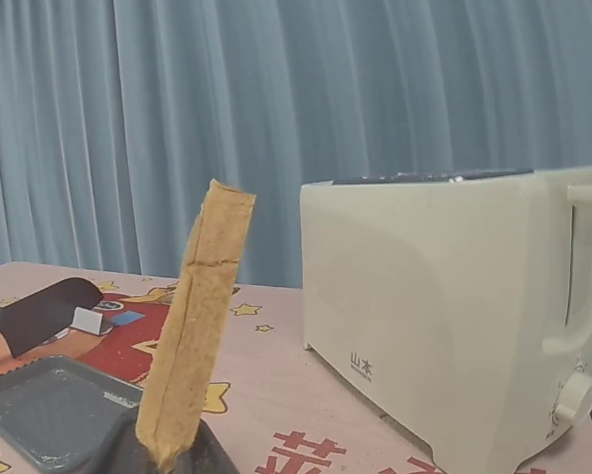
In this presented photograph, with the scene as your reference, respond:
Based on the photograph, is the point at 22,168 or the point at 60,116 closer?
the point at 60,116

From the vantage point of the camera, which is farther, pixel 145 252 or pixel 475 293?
pixel 145 252

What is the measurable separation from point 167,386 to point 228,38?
113.6 centimetres

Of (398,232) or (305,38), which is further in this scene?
(305,38)

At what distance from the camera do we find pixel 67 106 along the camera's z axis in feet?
4.276

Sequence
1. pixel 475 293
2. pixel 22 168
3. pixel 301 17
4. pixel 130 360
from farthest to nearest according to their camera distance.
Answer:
pixel 22 168, pixel 301 17, pixel 130 360, pixel 475 293

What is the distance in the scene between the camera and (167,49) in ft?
3.477

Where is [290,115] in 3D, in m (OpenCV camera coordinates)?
(-0.004, -0.334, 0.999)

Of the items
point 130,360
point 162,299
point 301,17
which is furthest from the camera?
point 301,17

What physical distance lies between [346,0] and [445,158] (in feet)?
1.548

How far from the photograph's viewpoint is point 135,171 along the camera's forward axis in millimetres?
1192

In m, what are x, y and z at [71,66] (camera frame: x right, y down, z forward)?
(-0.916, -0.754, 1.260)

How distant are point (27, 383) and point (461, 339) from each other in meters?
0.343

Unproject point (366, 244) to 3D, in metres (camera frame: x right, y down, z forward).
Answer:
(0.048, 0.005, 0.256)

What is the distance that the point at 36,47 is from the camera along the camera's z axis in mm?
1321

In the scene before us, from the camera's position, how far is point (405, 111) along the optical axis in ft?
2.993

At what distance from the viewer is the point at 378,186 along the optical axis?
0.241 metres

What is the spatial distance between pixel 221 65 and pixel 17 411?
104.7cm

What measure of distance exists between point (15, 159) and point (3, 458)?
198.7cm

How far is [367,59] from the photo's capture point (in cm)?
90.9

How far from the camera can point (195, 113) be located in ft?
3.654

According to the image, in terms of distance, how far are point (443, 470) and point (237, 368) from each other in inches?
7.57

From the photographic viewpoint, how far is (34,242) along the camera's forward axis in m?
1.597
